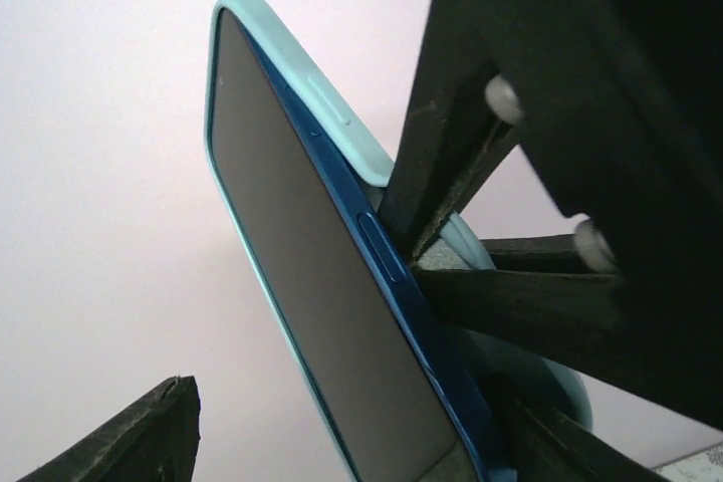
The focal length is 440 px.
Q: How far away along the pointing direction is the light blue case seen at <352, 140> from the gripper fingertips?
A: 25 millimetres
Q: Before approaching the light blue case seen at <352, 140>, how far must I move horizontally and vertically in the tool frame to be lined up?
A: 4 millimetres right, 51 millimetres up
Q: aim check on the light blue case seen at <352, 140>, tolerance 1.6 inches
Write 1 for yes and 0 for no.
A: 0
